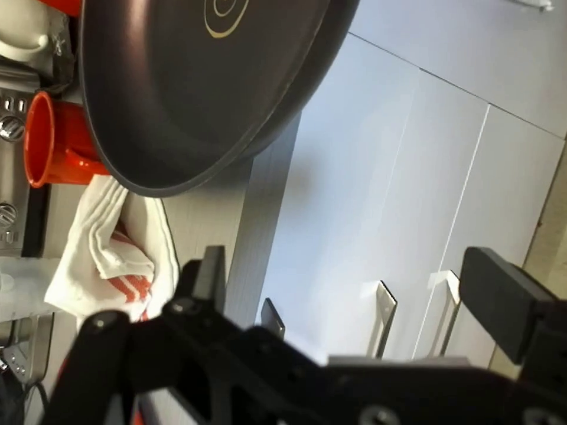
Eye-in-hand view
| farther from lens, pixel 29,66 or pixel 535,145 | pixel 535,145 |
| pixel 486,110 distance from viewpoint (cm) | 66.9 |
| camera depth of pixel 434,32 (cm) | 53.4 |
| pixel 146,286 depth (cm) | 38.8 |
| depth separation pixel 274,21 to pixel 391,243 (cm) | 30.3 |
